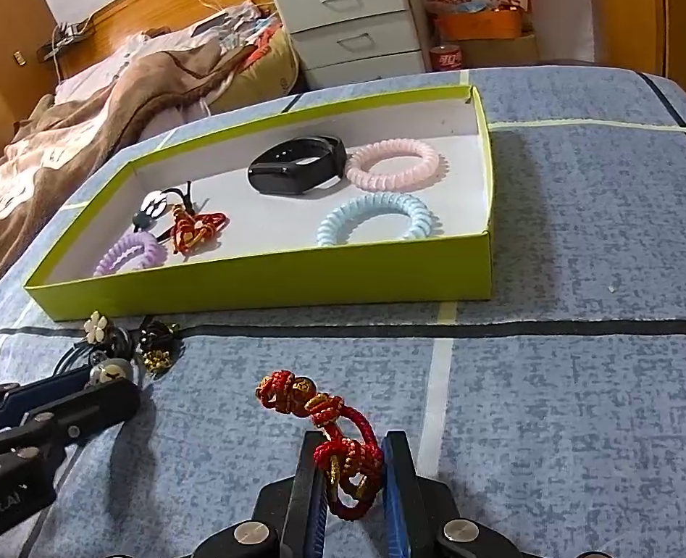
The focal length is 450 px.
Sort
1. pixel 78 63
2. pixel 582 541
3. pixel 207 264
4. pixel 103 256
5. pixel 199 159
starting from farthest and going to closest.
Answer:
pixel 78 63
pixel 199 159
pixel 103 256
pixel 207 264
pixel 582 541

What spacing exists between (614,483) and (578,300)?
2.88 inches

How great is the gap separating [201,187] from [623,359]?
11.46 inches

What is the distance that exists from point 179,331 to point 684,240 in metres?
0.24

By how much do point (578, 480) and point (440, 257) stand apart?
0.290 feet

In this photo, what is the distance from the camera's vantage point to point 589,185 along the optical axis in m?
0.20

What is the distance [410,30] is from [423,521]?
1.35 m

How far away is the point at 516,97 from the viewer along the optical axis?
0.948 ft

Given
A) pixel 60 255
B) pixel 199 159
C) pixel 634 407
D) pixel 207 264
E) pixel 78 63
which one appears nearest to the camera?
pixel 634 407

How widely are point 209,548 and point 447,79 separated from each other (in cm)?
36.5

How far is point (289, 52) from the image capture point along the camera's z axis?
50.12 inches

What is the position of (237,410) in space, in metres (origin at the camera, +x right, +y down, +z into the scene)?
(-0.041, 0.050, 0.163)

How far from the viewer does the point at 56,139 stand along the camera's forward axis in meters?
1.19

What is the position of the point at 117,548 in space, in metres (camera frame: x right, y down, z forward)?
(-0.086, 0.098, 0.128)

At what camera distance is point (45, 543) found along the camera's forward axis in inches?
5.21

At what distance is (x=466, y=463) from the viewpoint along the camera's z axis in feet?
0.40

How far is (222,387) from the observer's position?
17.2 centimetres

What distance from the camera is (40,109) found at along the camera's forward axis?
5.724ft

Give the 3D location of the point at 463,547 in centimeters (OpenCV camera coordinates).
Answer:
(2.1, 4.6, 6.5)

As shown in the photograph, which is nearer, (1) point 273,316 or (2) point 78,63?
(1) point 273,316

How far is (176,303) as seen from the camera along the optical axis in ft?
0.68

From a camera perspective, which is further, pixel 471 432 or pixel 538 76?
pixel 538 76
